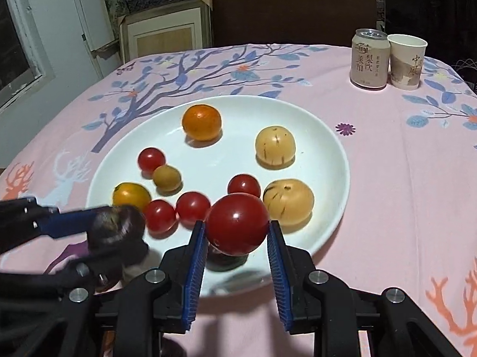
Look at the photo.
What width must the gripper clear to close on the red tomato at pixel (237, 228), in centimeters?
2.9 centimeters.
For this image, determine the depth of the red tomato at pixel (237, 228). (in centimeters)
11.1 centimeters.
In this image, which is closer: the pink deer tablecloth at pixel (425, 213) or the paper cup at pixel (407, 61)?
The pink deer tablecloth.
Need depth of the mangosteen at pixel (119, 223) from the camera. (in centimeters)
15.0 centimeters.
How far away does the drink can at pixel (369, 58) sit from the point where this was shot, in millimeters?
339 millimeters.
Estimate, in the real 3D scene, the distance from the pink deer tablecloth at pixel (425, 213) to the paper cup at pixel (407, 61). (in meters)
0.265 meters.
